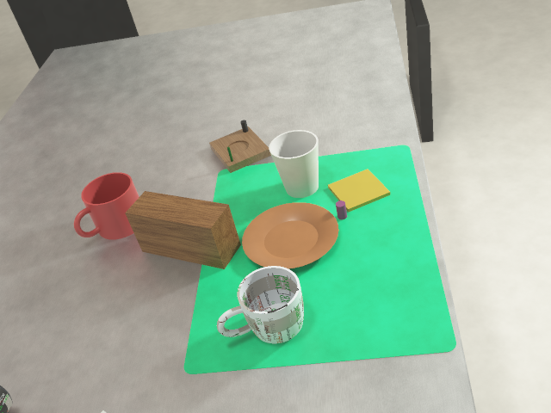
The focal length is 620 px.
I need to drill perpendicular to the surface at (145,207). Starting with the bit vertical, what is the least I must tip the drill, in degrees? 0 deg
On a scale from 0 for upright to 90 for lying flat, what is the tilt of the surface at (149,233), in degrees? 0 deg
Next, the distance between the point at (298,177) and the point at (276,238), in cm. 11.3 cm
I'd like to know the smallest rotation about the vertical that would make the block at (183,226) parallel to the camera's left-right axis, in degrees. 25 deg
